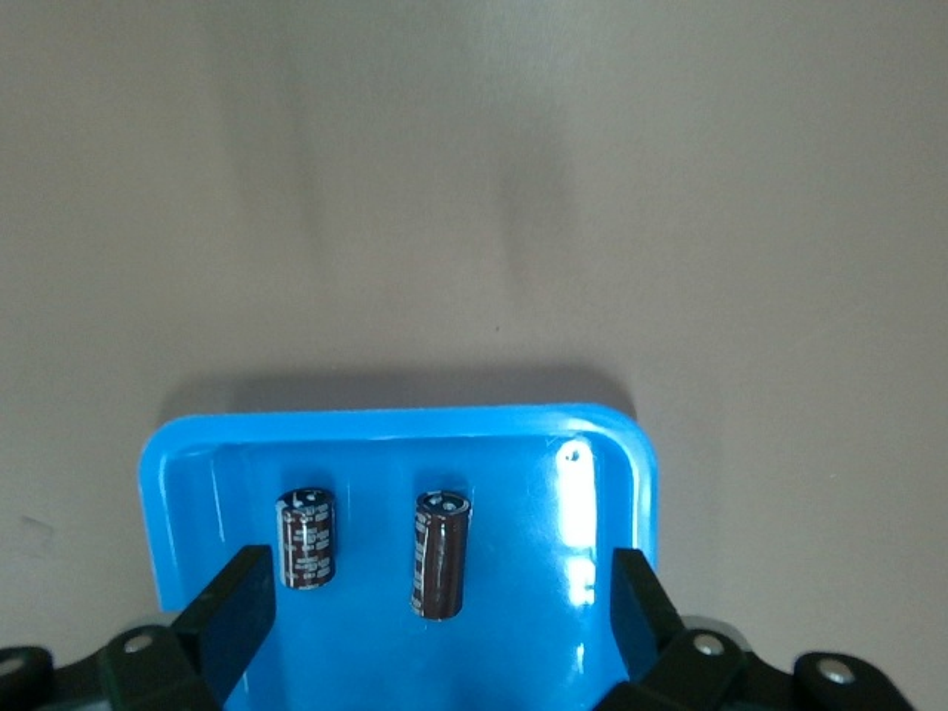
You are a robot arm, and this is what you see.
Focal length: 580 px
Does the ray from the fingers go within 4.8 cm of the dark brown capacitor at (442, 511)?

yep

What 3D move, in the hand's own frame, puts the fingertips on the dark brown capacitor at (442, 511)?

0.9 cm left, 2.5 cm down, 12.6 cm forward

